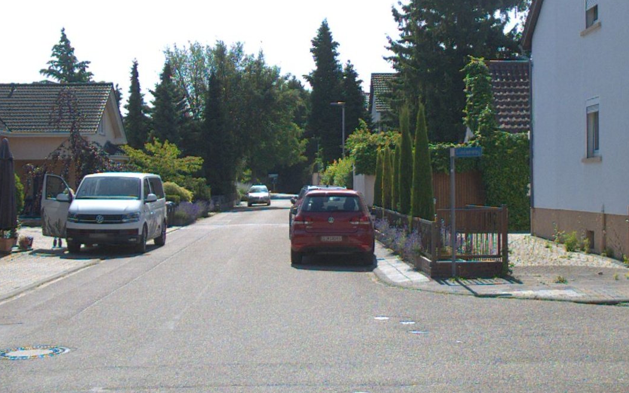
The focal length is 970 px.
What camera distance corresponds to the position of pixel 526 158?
3082 centimetres

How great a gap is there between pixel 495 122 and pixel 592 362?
2345 centimetres

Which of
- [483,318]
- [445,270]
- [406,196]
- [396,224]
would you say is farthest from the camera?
[396,224]

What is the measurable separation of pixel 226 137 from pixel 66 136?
2068 centimetres

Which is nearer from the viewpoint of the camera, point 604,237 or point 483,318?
point 483,318

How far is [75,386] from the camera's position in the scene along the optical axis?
25.3 feet

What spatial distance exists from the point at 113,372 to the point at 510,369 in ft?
11.0

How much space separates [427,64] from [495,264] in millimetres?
41017

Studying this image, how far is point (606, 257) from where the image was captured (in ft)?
62.7

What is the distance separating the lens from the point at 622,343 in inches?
380

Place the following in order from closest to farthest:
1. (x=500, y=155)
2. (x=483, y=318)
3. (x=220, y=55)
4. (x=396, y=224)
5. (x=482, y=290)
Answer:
(x=483, y=318)
(x=482, y=290)
(x=396, y=224)
(x=500, y=155)
(x=220, y=55)

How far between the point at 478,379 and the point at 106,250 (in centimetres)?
1852

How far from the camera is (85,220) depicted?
23.4 m

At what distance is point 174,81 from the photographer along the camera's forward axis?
6923 cm

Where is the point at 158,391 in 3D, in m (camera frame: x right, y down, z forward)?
(-1.20, 1.43, 7.44)

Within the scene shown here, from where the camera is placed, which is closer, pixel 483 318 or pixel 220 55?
pixel 483 318

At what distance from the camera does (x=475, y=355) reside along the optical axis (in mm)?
8883

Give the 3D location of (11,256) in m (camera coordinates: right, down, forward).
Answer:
(-7.17, 1.36, 22.95)

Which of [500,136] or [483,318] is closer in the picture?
[483,318]

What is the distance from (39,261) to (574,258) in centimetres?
1168

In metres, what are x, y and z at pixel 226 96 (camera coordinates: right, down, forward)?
(-6.25, -6.77, 68.70)

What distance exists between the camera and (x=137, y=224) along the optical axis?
23.6 m

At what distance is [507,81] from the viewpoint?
33137mm
